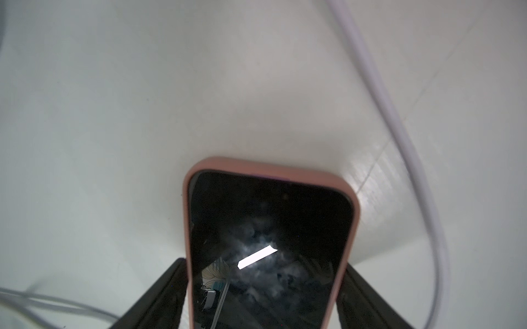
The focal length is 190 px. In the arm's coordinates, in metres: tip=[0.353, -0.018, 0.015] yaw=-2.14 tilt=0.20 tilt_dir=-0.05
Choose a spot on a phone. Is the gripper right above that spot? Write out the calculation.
Phone: pixel (271, 220)
Going straight down, the gripper lands at: (260, 267)
Gap right in the picture ~ 0.006 m
Gap up in the picture ~ 0.032 m
Picture right, in the arm's axes = (cos(yaw), sin(yaw)) = (cos(-2.14), sin(-2.14)) = (-0.539, -0.842)
Picture up, in the arm's axes = (-sin(yaw), cos(yaw)) = (0.842, -0.539)
Move = gap right * picture right + gap up * picture up = 0.006 * (-0.539, -0.842) + 0.032 * (0.842, -0.539) = (0.024, -0.022) m
Goal = tip + move = (0.353, -0.018) + (0.024, -0.022) = (0.377, -0.040) m
Distance to move = sqrt(0.024**2 + (-0.022)**2) = 0.033 m
Lined up (within 0.02 m)? 0.033 >= 0.02, so no
